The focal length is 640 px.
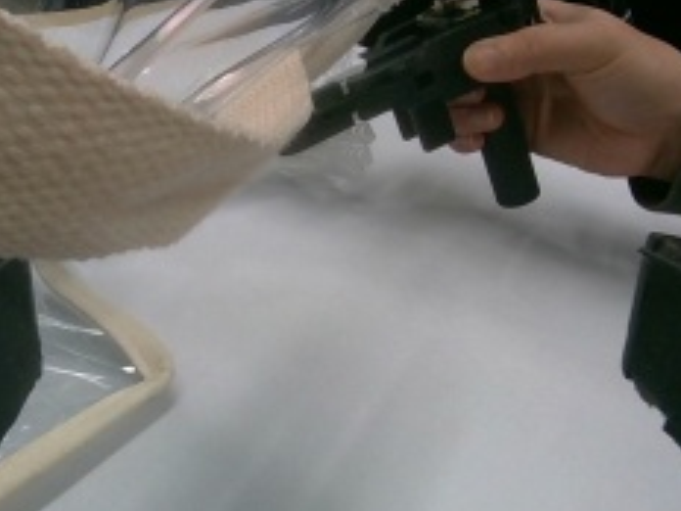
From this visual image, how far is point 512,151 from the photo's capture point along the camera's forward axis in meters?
0.342

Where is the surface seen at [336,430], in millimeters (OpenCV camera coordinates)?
(-2, 54, 201)

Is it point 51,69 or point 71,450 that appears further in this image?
point 71,450

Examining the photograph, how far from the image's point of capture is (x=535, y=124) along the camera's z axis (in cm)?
34.8

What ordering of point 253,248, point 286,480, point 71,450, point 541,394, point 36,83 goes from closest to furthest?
1. point 36,83
2. point 71,450
3. point 286,480
4. point 541,394
5. point 253,248

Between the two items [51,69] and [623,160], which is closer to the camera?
[51,69]

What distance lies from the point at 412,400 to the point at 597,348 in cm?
10.5

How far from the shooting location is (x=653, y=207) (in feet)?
1.165

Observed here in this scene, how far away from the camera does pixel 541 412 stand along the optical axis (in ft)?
0.782

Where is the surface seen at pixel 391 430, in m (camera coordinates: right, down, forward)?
(0.016, 0.055, 0.209)

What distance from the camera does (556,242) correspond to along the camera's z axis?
367 millimetres

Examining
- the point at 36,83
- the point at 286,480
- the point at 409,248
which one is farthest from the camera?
the point at 409,248

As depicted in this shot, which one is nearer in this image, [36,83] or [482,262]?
[36,83]

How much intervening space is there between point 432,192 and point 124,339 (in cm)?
23.2

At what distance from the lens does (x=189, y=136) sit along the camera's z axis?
2.84 inches

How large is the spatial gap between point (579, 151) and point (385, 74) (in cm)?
11.8

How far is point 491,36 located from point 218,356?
7.53 inches

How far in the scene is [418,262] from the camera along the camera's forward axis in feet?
1.002

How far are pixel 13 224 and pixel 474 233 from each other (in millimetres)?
304

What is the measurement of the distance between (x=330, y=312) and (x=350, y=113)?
0.357ft

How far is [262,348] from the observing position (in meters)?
0.224

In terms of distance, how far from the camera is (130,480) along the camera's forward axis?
0.540ft

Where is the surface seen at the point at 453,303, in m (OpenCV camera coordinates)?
(0.048, 0.021, 0.284)
